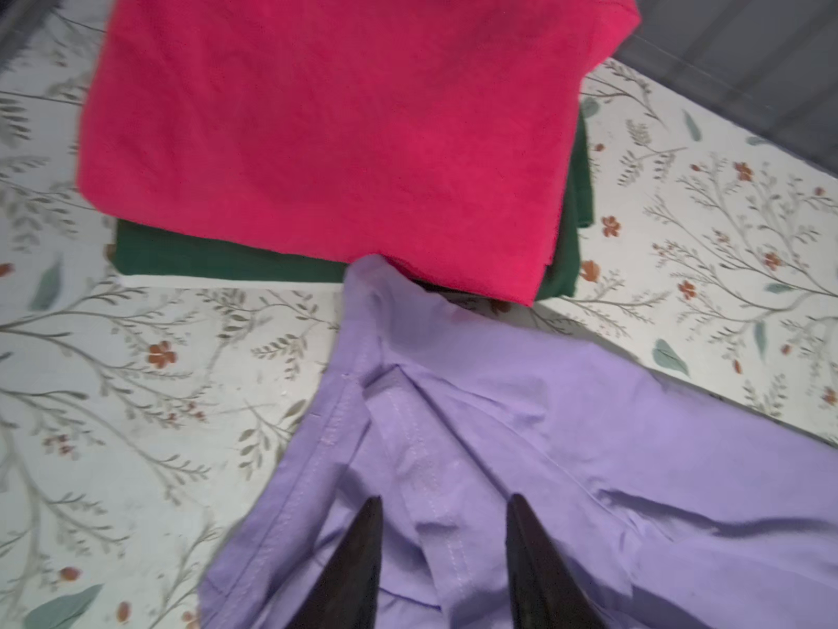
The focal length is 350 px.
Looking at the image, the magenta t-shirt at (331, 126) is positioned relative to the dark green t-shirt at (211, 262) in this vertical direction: up.
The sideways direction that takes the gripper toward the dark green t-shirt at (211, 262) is left.
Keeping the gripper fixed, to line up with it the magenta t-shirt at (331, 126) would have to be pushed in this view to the right.
